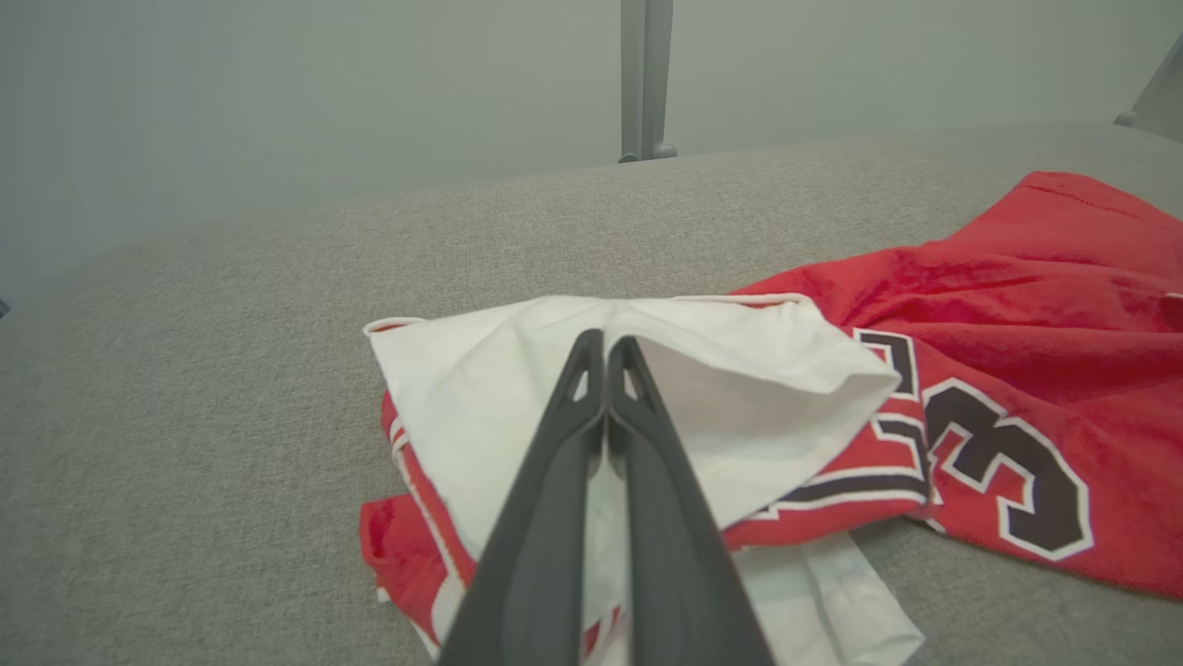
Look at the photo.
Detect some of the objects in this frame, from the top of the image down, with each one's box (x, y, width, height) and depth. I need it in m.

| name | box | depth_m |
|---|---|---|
| red jersey | [361, 173, 822, 455] | 0.151 |
| white cloth | [366, 295, 555, 371] | 0.110 |

